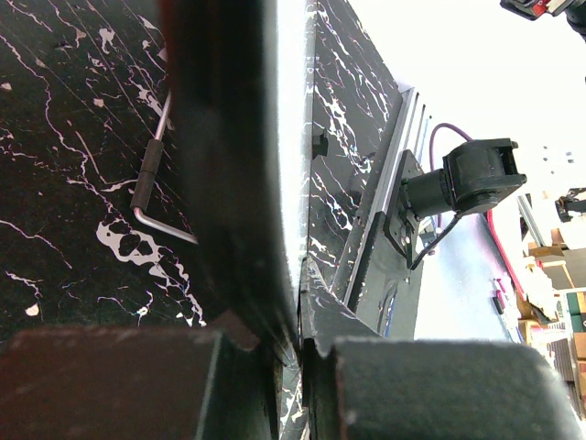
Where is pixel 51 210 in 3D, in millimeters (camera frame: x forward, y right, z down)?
(201, -138, -7)

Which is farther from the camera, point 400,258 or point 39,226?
point 400,258

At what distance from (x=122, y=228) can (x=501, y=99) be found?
0.748m

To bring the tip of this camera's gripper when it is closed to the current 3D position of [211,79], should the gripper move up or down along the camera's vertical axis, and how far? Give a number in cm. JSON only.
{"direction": "up", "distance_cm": 3.5}

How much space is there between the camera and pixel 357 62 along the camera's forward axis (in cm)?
55.6

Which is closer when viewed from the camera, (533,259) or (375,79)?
(375,79)

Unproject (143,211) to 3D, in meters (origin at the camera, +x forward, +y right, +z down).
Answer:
(0.239, -0.101, -0.008)

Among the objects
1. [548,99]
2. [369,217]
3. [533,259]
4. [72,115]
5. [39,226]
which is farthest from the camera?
[533,259]

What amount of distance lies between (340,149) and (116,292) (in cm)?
31.8

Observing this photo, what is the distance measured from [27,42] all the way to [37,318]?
164 millimetres

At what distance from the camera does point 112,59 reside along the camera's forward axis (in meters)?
0.252

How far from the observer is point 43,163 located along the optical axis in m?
0.204

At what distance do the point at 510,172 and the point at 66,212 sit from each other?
0.470 metres

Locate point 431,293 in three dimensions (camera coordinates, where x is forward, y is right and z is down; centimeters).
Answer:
(53.6, 20.7, 10.6)

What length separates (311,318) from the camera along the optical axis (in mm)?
91

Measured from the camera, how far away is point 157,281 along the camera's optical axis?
0.235 meters

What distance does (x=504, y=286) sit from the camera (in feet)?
2.737

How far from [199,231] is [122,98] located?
244 millimetres

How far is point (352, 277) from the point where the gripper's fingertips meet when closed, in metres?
0.279

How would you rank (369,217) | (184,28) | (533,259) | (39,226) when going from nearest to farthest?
1. (184,28)
2. (39,226)
3. (369,217)
4. (533,259)

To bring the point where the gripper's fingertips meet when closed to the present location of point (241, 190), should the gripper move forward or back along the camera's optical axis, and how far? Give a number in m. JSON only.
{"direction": "back", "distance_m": 0.104}

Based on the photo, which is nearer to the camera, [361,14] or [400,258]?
[400,258]

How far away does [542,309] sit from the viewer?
2.604 metres

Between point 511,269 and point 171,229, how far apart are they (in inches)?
35.76

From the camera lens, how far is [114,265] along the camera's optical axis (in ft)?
0.715

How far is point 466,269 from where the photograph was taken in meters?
0.681

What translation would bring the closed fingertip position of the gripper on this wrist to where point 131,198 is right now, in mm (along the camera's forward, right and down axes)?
(87, -107, -36)
